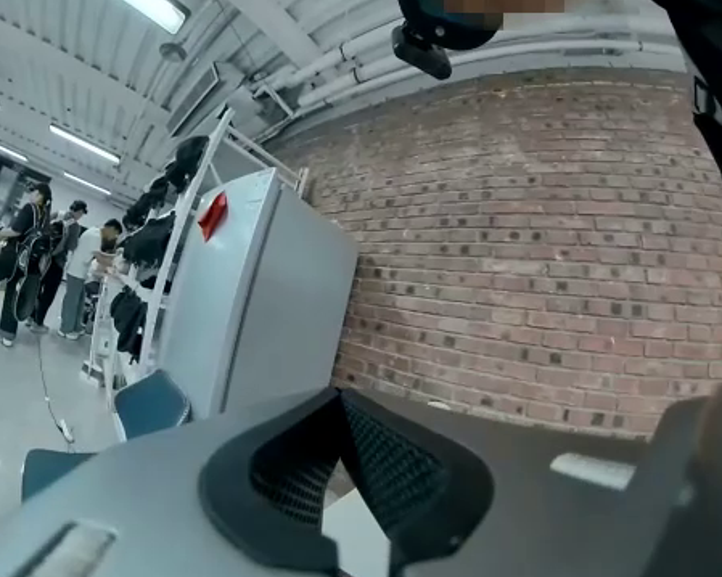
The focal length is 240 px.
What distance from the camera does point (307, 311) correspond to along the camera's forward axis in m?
0.809

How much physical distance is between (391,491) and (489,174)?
1104 mm

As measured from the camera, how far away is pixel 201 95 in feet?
4.436

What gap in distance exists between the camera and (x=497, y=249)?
0.825 m

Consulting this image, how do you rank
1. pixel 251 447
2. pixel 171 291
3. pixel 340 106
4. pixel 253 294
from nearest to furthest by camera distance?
1. pixel 251 447
2. pixel 253 294
3. pixel 171 291
4. pixel 340 106

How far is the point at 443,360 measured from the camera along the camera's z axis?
33.25 inches

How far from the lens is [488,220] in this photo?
33.96 inches

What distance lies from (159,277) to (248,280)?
54.3 centimetres

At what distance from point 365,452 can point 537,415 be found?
0.859m

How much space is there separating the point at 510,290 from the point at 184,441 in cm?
91.8

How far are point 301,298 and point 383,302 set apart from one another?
0.375m

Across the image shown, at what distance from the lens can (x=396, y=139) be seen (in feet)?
3.854

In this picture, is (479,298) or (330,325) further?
(330,325)

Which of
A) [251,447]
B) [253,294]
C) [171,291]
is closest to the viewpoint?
[251,447]

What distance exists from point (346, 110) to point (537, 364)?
1810mm

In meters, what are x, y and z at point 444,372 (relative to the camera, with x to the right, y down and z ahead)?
(0.297, 0.296, 0.832)

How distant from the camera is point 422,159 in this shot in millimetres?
1065

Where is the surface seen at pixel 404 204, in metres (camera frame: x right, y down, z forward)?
(0.201, -0.377, 1.064)

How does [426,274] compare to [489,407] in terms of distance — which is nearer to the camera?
[489,407]

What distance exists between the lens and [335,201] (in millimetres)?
1295

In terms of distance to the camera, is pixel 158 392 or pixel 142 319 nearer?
pixel 158 392

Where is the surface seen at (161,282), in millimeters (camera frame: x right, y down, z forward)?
(-790, -16, 786)

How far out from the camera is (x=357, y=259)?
1129mm
